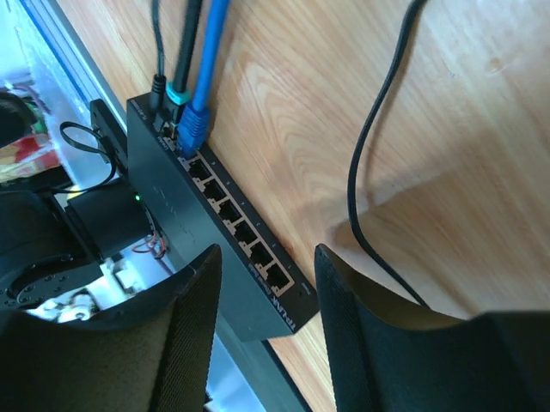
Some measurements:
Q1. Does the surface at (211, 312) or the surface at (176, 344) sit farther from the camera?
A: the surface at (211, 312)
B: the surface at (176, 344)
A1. A

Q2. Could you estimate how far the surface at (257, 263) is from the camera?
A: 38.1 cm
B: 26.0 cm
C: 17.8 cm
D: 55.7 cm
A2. C

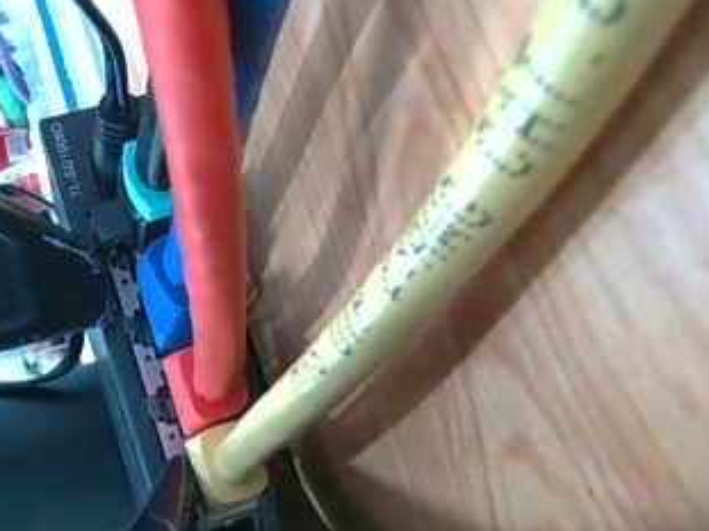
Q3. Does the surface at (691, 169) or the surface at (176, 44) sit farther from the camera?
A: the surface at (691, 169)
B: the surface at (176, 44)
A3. B

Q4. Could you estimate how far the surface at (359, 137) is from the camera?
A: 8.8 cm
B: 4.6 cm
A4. A

